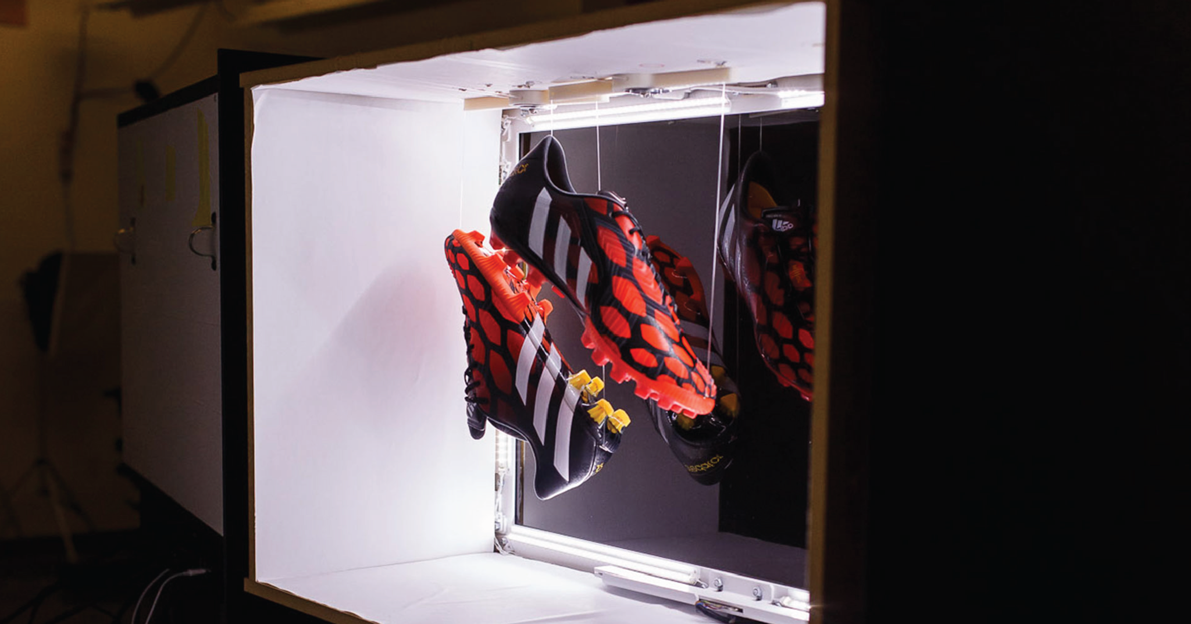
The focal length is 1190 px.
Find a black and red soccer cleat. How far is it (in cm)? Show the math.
Pixel: (601, 278)
Opposite edges: (517, 163), (703, 413)
Size in pixels = √((703 − 517)² + (413 − 163)²) = 312 px
Real size ≈ 27.0 cm
Distance from the camera = focal length × real size / size in pixels = 1190 × 27.0 / 312 = 103.0 cm
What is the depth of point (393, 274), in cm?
124.3
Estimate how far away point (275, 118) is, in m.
1.155
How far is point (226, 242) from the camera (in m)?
1.176
